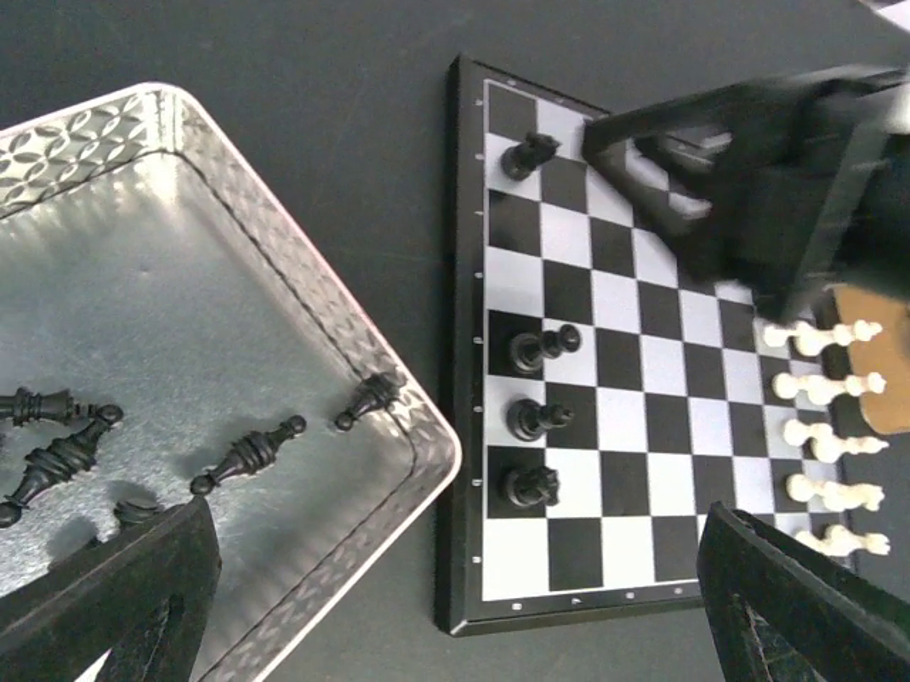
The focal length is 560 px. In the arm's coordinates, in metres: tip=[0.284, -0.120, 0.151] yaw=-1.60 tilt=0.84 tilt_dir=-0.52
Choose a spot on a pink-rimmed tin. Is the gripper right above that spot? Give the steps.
Pink-rimmed tin: pixel (285, 256)
Going straight down, the gripper lands at: (293, 515)
Error right in the picture ≈ -0.016 m
Error up in the picture ≈ 0.098 m
Picture right, in the arm's axes = (cos(yaw), sin(yaw)) = (cos(-1.60), sin(-1.60)) = (-0.029, -1.000)
Picture up, in the arm's axes = (-sin(yaw), cos(yaw)) = (1.000, -0.029)
Move = error right × picture right + error up × picture up = -0.016 × (-0.029, -1.000) + 0.098 × (1.000, -0.029) = (0.098, 0.013) m
Goal = tip + move = (0.284, -0.120) + (0.098, 0.013) = (0.382, -0.107) m
Distance to move = √(0.098² + 0.013²) = 0.099 m
Lined up (within 0.02 m)? 0.099 ≥ 0.02, so no
